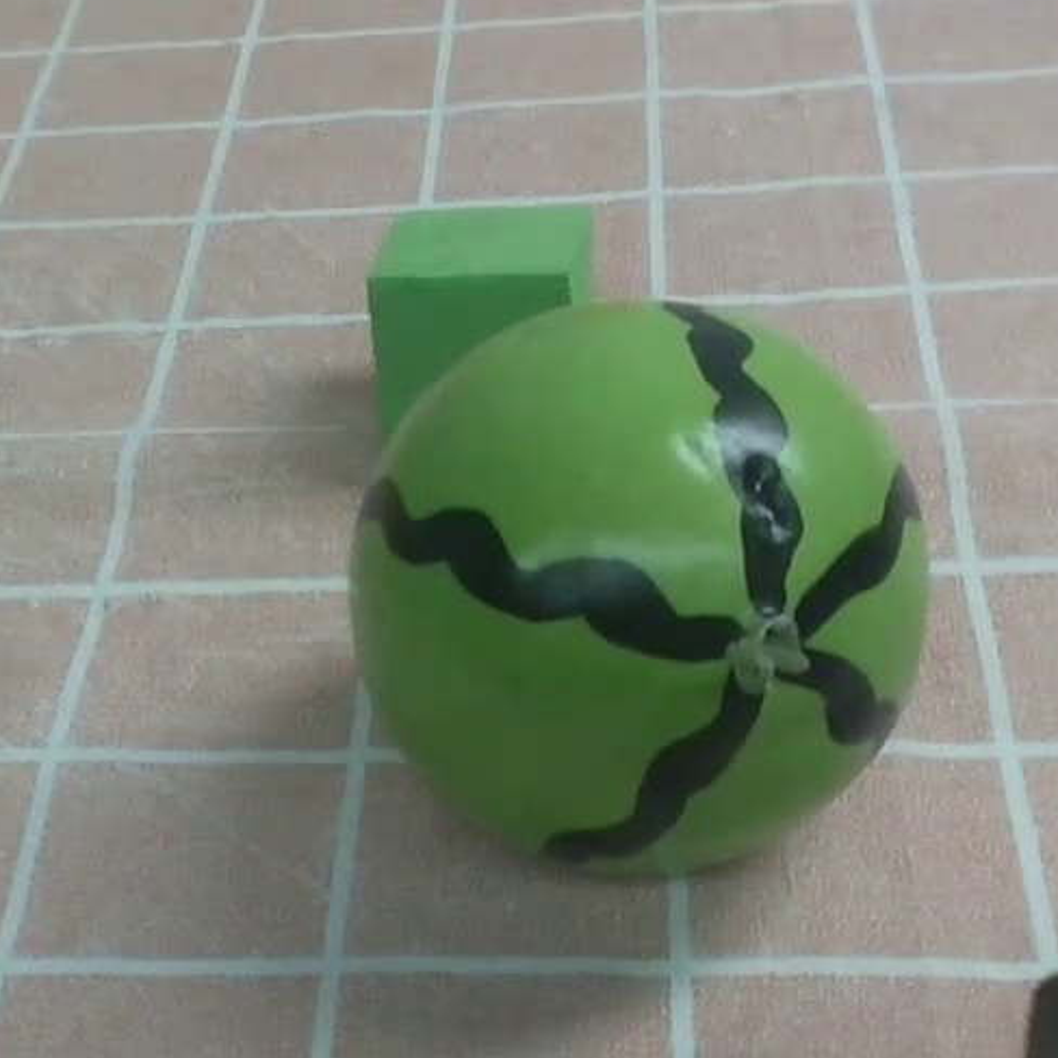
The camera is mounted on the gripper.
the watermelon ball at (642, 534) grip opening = 73 mm
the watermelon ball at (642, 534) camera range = 232 mm
